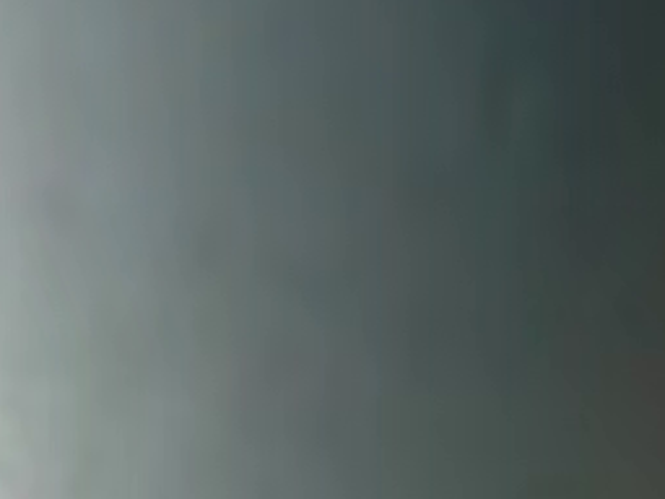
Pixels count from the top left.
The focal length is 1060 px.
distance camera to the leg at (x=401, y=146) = 7 cm.
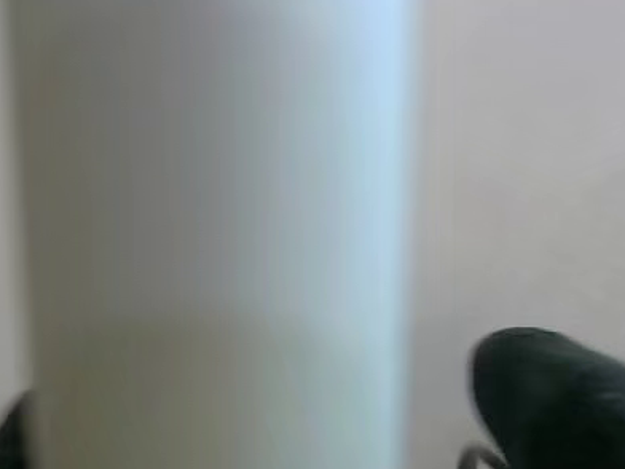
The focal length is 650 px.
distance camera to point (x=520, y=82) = 42 cm.
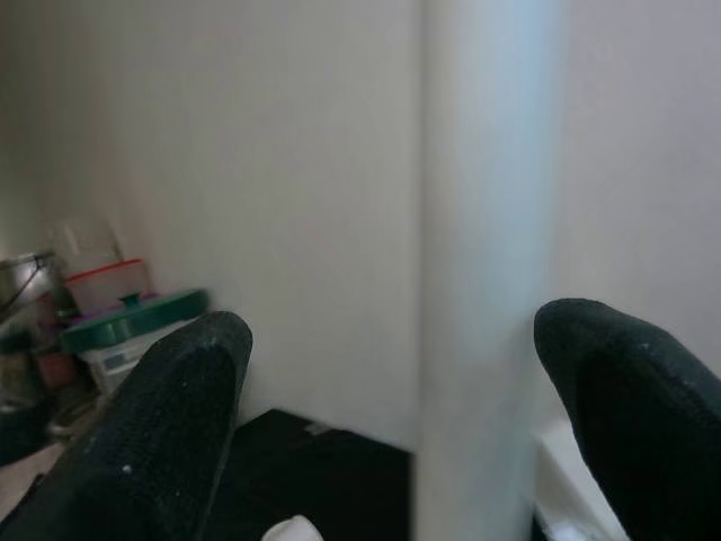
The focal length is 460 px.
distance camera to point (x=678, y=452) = 6 cm.
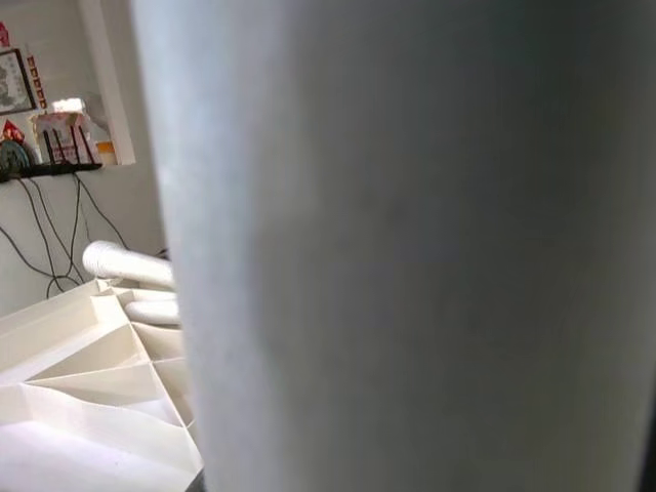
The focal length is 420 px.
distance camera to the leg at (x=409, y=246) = 7 cm.
